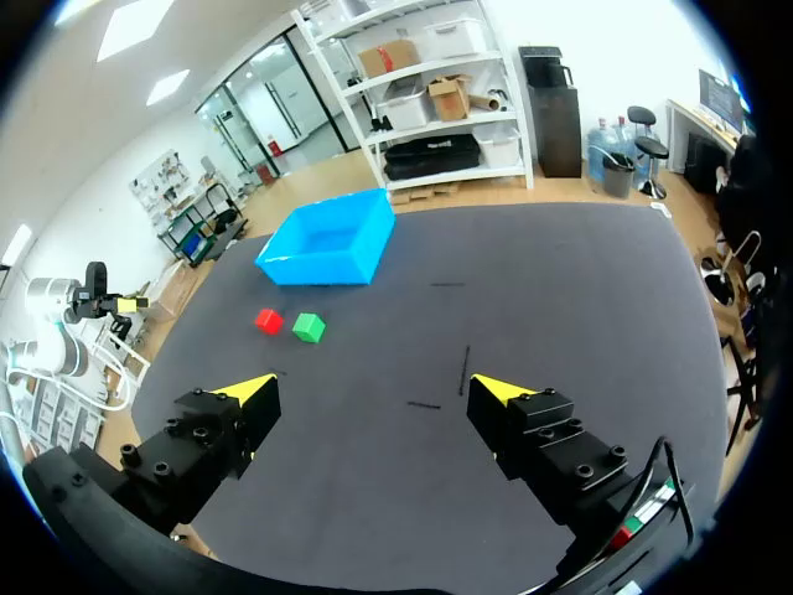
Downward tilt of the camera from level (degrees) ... 47
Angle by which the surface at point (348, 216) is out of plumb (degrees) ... 5
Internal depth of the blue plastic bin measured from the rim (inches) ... 3
